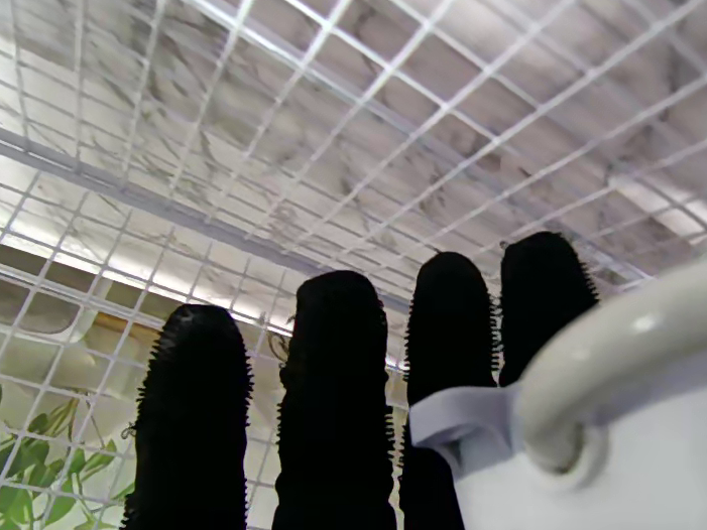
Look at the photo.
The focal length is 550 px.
Comparing the adapter seen at (667, 500) with the spot at pixel (461, 127), the nearer to the camera is the adapter seen at (667, 500).
The camera sees the spot at pixel (669, 165) at a depth of 14.1 centimeters.
The estimated depth of the spot at pixel (90, 67) from the camera is 18.5 centimeters.
Along the camera's viewing axis, the spot at pixel (371, 137) is 17.3 centimeters out.
